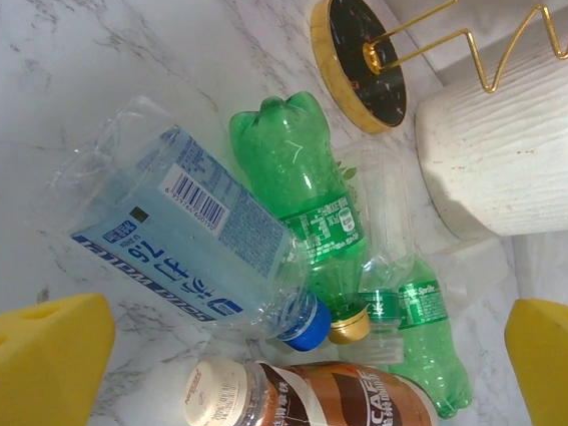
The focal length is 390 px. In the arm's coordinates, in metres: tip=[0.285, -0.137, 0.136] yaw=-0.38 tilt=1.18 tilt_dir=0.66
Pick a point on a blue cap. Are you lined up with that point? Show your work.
Blue cap: pixel (314, 332)
Going straight down, the gripper lands at: (87, 332)
Offset right in the picture ≈ 0.105 m
Offset up in the picture ≈ 0.006 m
Picture right, in the arm's axes = (cos(yaw), sin(yaw)) = (cos(-0.38), sin(-0.38)) = (0.929, -0.371)
Picture up, in the arm's axes = (-sin(yaw), cos(yaw)) = (0.371, 0.929)
Move = offset right * picture right + offset up * picture up = 0.105 * (0.929, -0.371) + 0.006 * (0.371, 0.929) = (0.100, -0.033) m
Goal = tip + move = (0.285, -0.137) + (0.100, -0.033) = (0.385, -0.170) m
Length of the move = sqrt(0.100^2 + (-0.033)^2) = 0.105 m
Lined up (within 0.02 m)? 0.105 >= 0.02, so no
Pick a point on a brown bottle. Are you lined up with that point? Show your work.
Brown bottle: pixel (337, 399)
Going straight down, the gripper lands at: (87, 332)
Offset right in the picture ≈ 0.117 m
Offset up in the picture ≈ -0.029 m
Picture right, in the arm's axes = (cos(yaw), sin(yaw)) = (cos(-0.38), sin(-0.38)) = (0.929, -0.371)
Picture up, in the arm's axes = (-sin(yaw), cos(yaw)) = (0.371, 0.929)
Move = offset right * picture right + offset up * picture up = 0.117 * (0.929, -0.371) + (-0.029) * (0.371, 0.929) = (0.098, -0.070) m
Goal = tip + move = (0.285, -0.137) + (0.098, -0.070) = (0.383, -0.207) m
Length of the move = sqrt(0.098^2 + (-0.070)^2) = 0.120 m
Lined up (within 0.02 m)? 0.120 >= 0.02, so no
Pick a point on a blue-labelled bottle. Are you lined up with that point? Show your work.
Blue-labelled bottle: pixel (142, 196)
Going straight down, the gripper lands at: (87, 332)
Offset right in the picture ≈ -0.014 m (measured in the arm's xy plane; from this camera angle, the point appears right of the landing spot)
Offset up in the picture ≈ 0.045 m
Picture right, in the arm's axes = (cos(yaw), sin(yaw)) = (cos(-0.38), sin(-0.38)) = (0.929, -0.371)
Picture up, in the arm's axes = (-sin(yaw), cos(yaw)) = (0.371, 0.929)
Move = offset right * picture right + offset up * picture up = -0.014 * (0.929, -0.371) + 0.045 * (0.371, 0.929) = (0.004, 0.047) m
Goal = tip + move = (0.285, -0.137) + (0.004, 0.047) = (0.289, -0.090) m
Length of the move = sqrt(0.004^2 + 0.047^2) = 0.047 m
Lined up (within 0.02 m)? 0.047 >= 0.02, so no
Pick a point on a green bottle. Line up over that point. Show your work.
Green bottle: pixel (280, 141)
Going straight down, the gripper lands at: (87, 332)
Offset right in the picture ≈ 0.067 m
Offset up in the picture ≈ 0.110 m
Picture right, in the arm's axes = (cos(yaw), sin(yaw)) = (cos(-0.38), sin(-0.38)) = (0.929, -0.371)
Picture up, in the arm's axes = (-sin(yaw), cos(yaw)) = (0.371, 0.929)
Move = offset right * picture right + offset up * picture up = 0.067 * (0.929, -0.371) + 0.110 * (0.371, 0.929) = (0.103, 0.077) m
Goal = tip + move = (0.285, -0.137) + (0.103, 0.077) = (0.388, -0.060) m
Length of the move = sqrt(0.103^2 + 0.077^2) = 0.129 m
Already lined up (within 0.02 m)? 0.129 >= 0.02, so no
